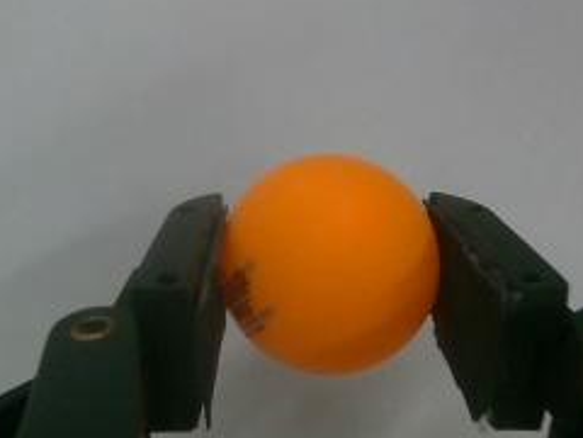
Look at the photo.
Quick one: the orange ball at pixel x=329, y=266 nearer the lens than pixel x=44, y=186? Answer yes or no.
Yes.

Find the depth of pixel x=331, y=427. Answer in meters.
0.139 meters.

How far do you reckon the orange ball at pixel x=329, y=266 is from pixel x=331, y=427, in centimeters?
8.3 centimeters.

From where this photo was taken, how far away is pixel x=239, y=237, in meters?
0.078 meters.

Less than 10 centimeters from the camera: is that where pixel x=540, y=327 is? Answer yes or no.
Yes.

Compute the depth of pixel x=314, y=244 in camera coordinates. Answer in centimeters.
7.1 centimeters.

